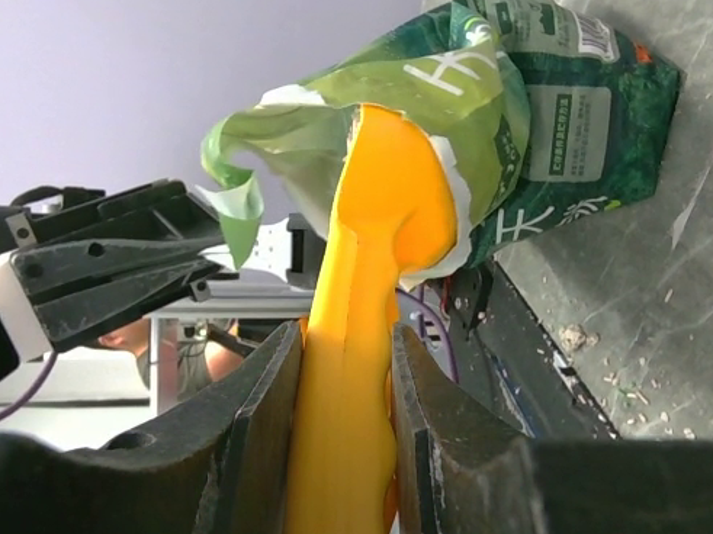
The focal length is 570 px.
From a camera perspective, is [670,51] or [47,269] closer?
[670,51]

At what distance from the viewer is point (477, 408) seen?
3.47 inches

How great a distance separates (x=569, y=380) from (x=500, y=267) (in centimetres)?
12.3

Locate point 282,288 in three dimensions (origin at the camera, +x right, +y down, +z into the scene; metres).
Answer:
(-0.104, 0.029, 0.806)

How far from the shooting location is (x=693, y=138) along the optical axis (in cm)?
25.4

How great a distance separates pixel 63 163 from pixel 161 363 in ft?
1.25

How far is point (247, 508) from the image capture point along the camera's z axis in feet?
0.25

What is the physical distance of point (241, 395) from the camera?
0.307 ft

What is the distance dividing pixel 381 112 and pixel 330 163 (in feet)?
0.10

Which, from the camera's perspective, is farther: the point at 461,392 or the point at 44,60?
the point at 44,60

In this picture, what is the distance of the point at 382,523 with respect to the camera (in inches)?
4.02

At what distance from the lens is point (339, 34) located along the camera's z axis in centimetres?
70.6

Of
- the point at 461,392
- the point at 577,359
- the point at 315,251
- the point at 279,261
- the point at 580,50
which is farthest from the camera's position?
the point at 279,261

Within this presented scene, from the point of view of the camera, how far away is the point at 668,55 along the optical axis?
271 mm

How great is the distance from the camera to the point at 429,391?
9.5 centimetres

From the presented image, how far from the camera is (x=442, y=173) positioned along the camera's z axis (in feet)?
0.65

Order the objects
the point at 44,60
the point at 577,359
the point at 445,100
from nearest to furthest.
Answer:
1. the point at 445,100
2. the point at 577,359
3. the point at 44,60

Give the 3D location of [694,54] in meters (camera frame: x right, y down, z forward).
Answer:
(0.155, -0.097, 0.254)

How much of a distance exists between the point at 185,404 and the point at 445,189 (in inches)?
5.06

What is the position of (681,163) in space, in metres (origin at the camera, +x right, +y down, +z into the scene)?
(0.152, -0.049, 0.261)

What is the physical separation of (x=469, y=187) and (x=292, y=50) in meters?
0.57

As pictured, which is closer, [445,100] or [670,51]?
[445,100]

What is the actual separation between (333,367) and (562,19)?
0.22 meters
